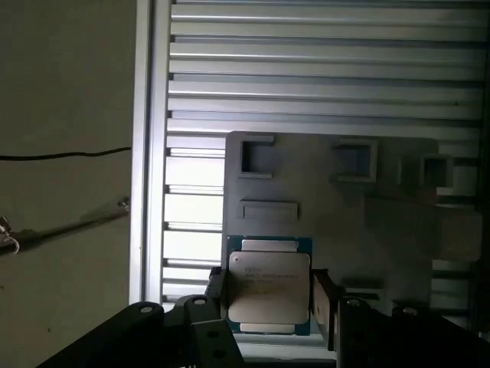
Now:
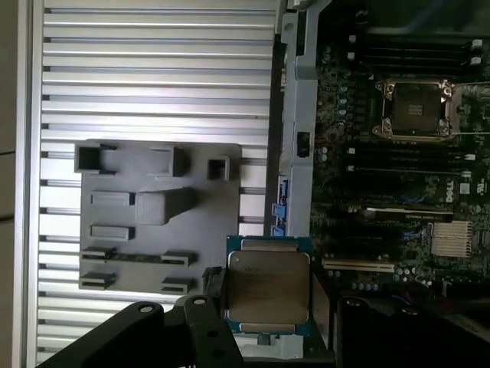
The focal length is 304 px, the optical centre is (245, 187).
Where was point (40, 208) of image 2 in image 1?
[164, 223]
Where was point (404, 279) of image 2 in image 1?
out of view
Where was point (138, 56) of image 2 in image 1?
[301, 23]
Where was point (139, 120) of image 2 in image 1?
[302, 107]
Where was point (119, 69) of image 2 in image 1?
[274, 39]
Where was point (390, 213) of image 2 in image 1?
out of view
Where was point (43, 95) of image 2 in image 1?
[170, 74]
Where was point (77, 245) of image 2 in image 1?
hidden
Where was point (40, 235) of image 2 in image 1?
[163, 259]
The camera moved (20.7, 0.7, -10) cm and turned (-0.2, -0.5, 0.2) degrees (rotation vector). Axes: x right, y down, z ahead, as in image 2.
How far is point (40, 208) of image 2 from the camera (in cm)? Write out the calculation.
Same point in image 1: (164, 223)
Lens distortion: small
Corrected for the turn = (164, 223) rotated by (0.2, 0.5, -0.2) degrees = (167, 222)
Shift in x = 167 − 40 = 127 px
Pixels from centre = 167 − 245 = -78 px
Depth = (focal length × move right − pixels from centre × move ahead) ÷ shift = (304 × 20.7 − (-78) × (-10)) ÷ 127 = (6292.8 − 780) ÷ 127 = 5512.8 ÷ 127 = 43.4 cm
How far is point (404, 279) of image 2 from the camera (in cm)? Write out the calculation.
Same point in image 1: out of view, so can't triangulate
Estimated depth ≈ 37.4 cm
